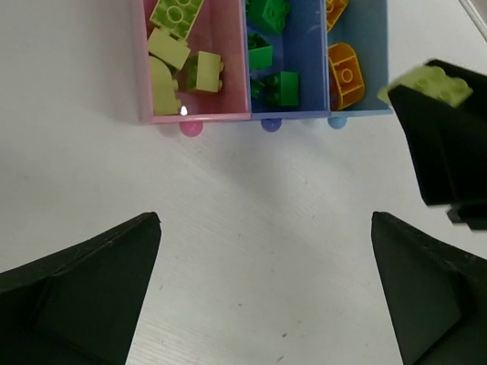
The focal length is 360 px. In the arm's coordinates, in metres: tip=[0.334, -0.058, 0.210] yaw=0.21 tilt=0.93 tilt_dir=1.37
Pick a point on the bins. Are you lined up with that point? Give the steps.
Bins: at (226, 11)
Going straight down, the gripper lands at: (167, 187)
Gap right in the image: about 0.040 m
Gap up in the image: about 0.146 m
Image right, in the arm's axes = (cos(yaw), sin(yaw)) = (cos(0.21), sin(0.21)) = (0.978, 0.208)
Image up, in the arm's axes = (-sin(yaw), cos(yaw)) = (-0.208, 0.978)
Move = gap right * image right + gap up * image up = 0.040 * (0.978, 0.208) + 0.146 * (-0.208, 0.978) = (0.009, 0.151) m
New position = tip + move = (0.334, -0.058) + (0.009, 0.151) = (0.343, 0.093) m
Distance to move = sqrt(0.009^2 + 0.151^2) = 0.151 m
Lined up (within 0.02 m)? 0.151 >= 0.02, so no
